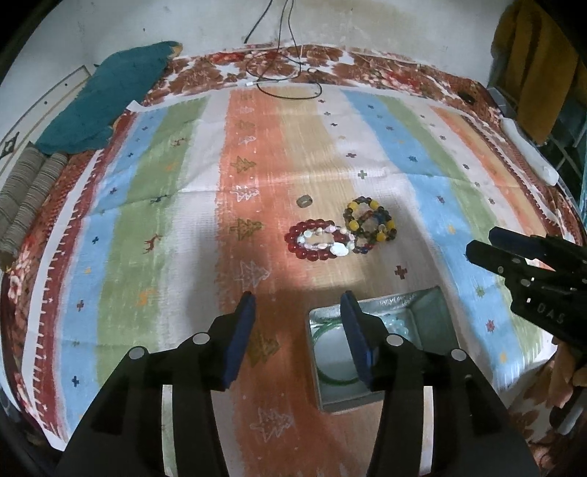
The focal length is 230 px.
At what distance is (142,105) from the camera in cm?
48.4

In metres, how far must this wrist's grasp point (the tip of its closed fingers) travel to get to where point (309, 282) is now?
0.126

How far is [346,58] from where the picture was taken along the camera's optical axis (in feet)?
2.128

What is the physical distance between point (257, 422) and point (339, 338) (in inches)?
4.83

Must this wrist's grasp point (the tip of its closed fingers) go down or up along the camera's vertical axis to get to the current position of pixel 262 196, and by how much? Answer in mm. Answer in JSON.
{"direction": "up", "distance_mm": 101}

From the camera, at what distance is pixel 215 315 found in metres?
0.221

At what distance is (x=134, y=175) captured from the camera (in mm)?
334

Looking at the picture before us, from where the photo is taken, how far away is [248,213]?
0.298 metres

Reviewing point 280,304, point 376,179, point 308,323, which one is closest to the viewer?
point 308,323

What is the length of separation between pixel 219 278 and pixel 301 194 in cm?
16.6

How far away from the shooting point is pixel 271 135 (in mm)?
397

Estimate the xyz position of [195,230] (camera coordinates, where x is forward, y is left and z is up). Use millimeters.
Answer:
(277, 135, 15)

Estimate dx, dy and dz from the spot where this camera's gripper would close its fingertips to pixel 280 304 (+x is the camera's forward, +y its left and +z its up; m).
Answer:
(0.106, 0.018, -0.032)

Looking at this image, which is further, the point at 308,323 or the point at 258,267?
the point at 258,267

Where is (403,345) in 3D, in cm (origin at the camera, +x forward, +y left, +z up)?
(7.1, -3.9, -3.8)

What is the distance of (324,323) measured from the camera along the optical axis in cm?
22.2

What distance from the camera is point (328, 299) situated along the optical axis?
247mm

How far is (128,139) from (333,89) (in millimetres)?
578

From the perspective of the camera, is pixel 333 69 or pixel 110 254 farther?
pixel 333 69

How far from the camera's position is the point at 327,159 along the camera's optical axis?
368mm

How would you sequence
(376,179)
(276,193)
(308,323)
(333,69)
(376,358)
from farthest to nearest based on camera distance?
(333,69), (376,179), (276,193), (308,323), (376,358)

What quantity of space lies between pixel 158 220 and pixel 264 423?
0.293m

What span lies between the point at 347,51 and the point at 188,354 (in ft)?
3.404

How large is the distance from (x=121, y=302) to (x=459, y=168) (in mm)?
679

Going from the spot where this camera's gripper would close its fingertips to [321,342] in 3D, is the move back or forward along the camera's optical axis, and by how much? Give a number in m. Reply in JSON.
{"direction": "forward", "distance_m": 0.084}

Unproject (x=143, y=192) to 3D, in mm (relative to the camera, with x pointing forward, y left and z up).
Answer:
(312, 262, 85)

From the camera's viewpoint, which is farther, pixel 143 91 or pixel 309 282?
pixel 143 91
